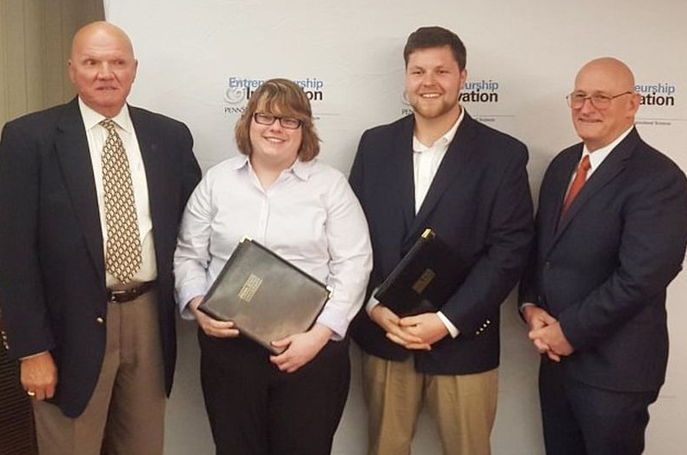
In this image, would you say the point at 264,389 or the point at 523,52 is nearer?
the point at 264,389

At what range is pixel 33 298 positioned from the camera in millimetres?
1863

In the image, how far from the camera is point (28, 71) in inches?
119

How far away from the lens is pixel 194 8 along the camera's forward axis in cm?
250

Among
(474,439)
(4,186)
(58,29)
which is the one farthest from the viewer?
(58,29)

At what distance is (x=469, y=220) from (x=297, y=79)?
2.96 feet

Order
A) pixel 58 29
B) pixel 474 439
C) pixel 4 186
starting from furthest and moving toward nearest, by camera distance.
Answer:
pixel 58 29 → pixel 474 439 → pixel 4 186

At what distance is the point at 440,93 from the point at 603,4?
2.73 feet

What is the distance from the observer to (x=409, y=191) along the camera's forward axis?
84.4 inches

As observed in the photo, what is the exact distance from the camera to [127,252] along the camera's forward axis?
1.97m

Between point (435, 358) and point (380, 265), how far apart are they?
35 cm

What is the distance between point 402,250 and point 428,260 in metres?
0.15

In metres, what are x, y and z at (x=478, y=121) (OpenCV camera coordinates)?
(0.47, -0.37, 2.28)

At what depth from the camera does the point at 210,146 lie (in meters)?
2.57

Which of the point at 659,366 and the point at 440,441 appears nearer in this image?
the point at 659,366

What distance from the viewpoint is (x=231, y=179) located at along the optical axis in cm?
204

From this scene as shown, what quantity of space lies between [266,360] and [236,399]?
16cm

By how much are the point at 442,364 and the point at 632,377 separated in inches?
22.5

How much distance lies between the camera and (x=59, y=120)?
1.93 meters

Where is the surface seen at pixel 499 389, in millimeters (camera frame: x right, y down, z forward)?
(616, 640, 2575)

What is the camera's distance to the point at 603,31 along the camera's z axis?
7.98 feet

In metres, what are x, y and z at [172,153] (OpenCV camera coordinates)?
(-0.56, -0.24, 2.13)

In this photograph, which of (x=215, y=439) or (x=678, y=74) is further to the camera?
(x=678, y=74)
